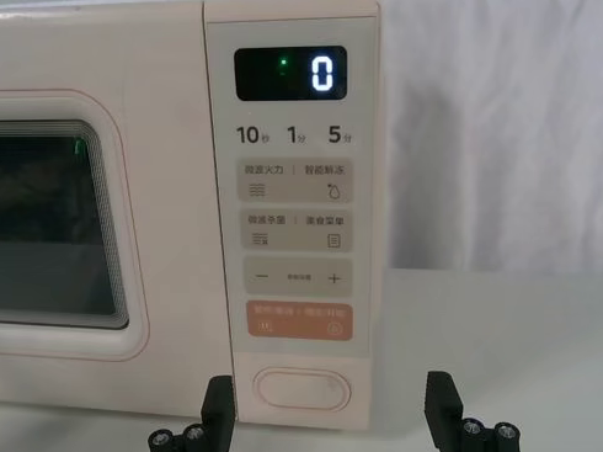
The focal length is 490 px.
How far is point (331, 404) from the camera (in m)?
0.284
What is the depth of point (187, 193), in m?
0.251
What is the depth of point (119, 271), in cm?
27.7
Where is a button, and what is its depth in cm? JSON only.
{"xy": [302, 388], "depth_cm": 28.3}
